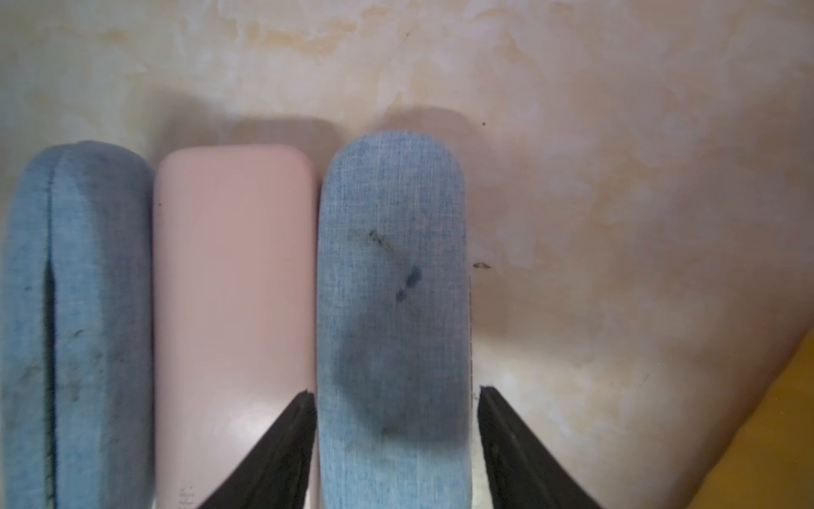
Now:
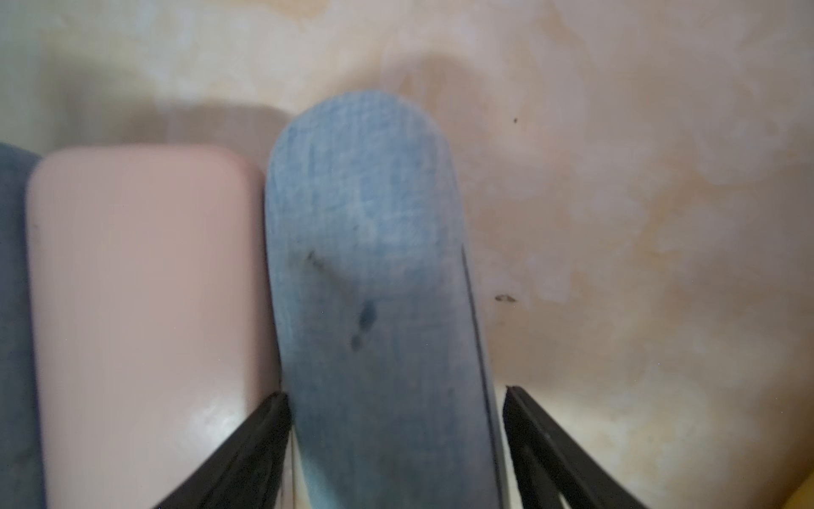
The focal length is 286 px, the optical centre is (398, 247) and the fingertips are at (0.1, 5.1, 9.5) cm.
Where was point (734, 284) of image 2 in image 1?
[673, 249]
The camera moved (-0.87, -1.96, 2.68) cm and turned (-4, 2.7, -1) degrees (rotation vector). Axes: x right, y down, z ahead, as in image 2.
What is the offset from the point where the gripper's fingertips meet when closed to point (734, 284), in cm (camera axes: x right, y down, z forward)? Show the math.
Match in image 1: (673, 249)
Lens distortion: small
With the camera's turn undone = (673, 249) rotated by (4, -2.7, 1) degrees = (649, 234)
Parallax in x = 649 − 734 = -85 px
Pixels from centre = 649 − 398 = 251 px
Depth = (focal length × move right − pixels from centre × move ahead) ÷ parallax = (286 × (-0.87) − 251 × 2.68) ÷ (-85) = (-248.82 − 672.68) ÷ (-85) = -921.5 ÷ (-85) = 10.8 cm
Right of the camera = (x − centre x) × depth ÷ focal length = (734 − 398) × 10.8 ÷ 286 = 12.7 cm
Down from the camera = (y − centre y) × depth ÷ focal length = (284 − 247) × 10.8 ÷ 286 = 1.4 cm
Offset = (right, down, depth) − fingertips = (12.7, 1.4, 10.8) − (0.1, 5.1, 9.5) = (12.6, -3.7, 1.3) cm
Between the fingers? no
